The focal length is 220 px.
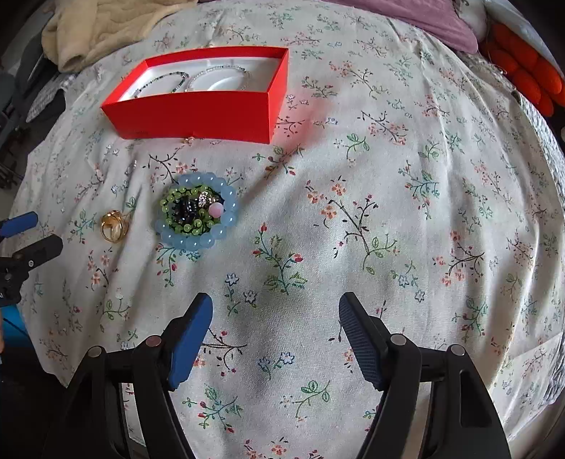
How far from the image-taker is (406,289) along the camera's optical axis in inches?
5.41

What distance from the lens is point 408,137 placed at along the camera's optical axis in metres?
0.19

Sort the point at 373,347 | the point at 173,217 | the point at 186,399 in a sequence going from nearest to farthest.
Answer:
the point at 373,347, the point at 186,399, the point at 173,217

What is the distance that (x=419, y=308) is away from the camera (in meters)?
0.13

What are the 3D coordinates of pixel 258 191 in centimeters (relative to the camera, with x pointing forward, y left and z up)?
(16.7, 1.8, 2.9)

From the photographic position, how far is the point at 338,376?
0.12 metres

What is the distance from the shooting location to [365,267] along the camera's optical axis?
5.77 inches

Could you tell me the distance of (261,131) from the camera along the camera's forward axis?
173 millimetres

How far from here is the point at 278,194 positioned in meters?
0.16

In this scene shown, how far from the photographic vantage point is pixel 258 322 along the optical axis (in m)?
0.13

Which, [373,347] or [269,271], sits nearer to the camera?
[373,347]

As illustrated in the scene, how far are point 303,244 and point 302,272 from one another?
0.02m

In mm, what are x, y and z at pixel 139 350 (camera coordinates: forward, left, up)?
(58, 51, -43)

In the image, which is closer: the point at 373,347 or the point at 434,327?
the point at 373,347

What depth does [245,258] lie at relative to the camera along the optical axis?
0.15 metres

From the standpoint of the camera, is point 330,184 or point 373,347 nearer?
point 373,347

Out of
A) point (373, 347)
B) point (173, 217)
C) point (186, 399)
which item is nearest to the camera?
point (373, 347)

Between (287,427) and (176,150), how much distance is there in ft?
0.80

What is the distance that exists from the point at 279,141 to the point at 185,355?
179 mm

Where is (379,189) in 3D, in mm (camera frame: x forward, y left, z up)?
(165, -78, 33)

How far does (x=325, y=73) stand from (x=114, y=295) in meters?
0.32

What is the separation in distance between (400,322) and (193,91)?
22.8cm

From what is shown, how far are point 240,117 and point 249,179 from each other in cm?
5.3
